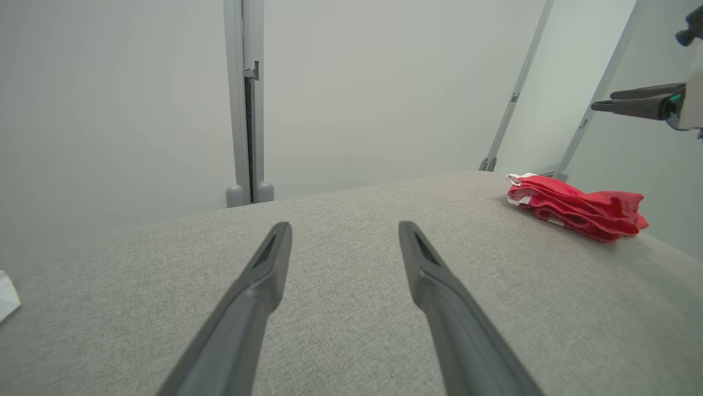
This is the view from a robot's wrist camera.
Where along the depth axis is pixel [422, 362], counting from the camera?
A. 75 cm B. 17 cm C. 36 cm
B
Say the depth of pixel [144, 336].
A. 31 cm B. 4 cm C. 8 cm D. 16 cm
D
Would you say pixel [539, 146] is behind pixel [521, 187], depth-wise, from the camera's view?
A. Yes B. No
A
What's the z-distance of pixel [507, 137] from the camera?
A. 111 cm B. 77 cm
A
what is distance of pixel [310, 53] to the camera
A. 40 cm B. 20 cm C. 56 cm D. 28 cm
C
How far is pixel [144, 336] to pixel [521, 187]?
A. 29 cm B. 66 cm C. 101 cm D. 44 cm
D
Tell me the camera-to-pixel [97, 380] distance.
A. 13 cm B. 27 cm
A
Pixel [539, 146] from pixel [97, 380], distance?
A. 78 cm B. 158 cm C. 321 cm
B
